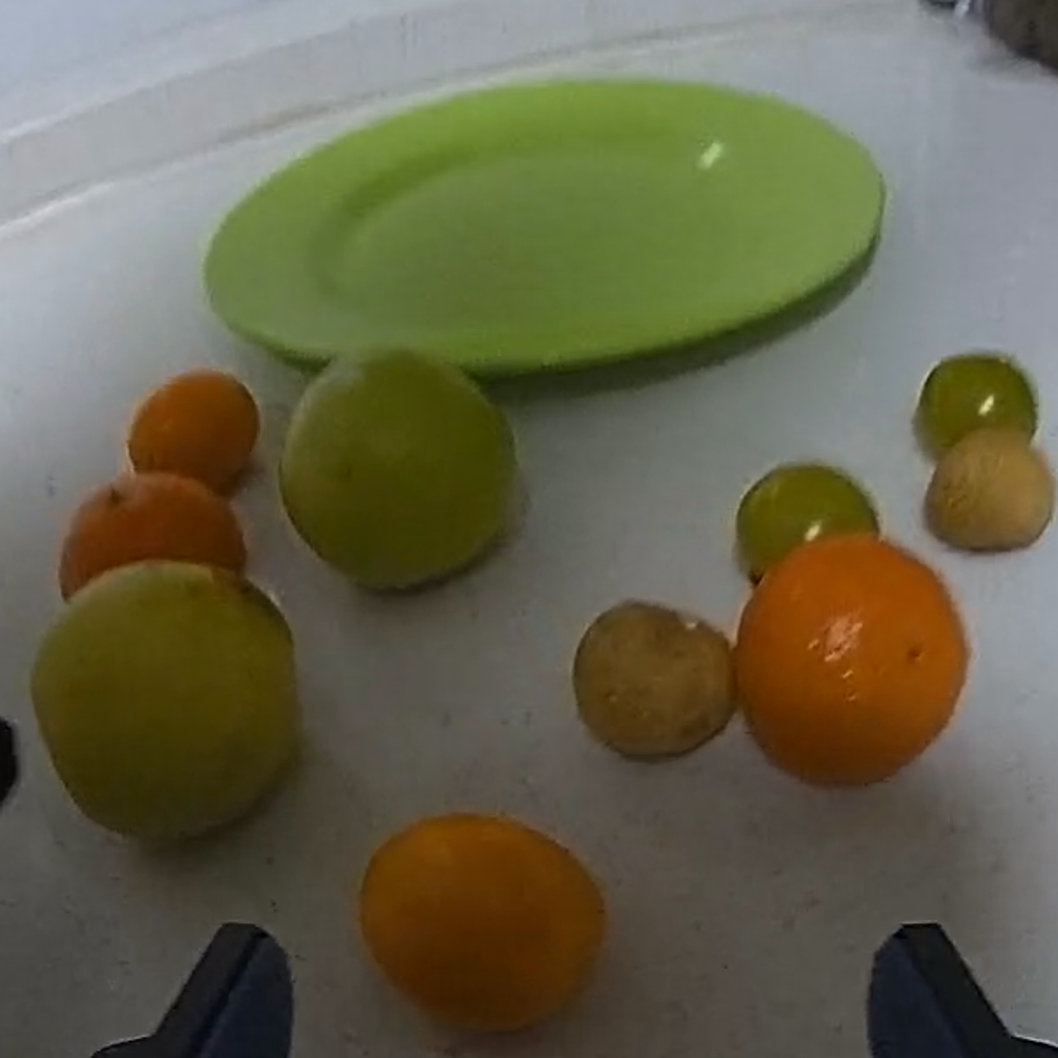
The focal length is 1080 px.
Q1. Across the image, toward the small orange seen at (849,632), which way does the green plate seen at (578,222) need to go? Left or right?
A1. right

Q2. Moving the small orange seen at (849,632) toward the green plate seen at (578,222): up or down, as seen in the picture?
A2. up

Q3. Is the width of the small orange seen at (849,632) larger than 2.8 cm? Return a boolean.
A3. True

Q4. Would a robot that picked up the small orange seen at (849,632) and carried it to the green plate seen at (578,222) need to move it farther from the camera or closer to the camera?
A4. farther

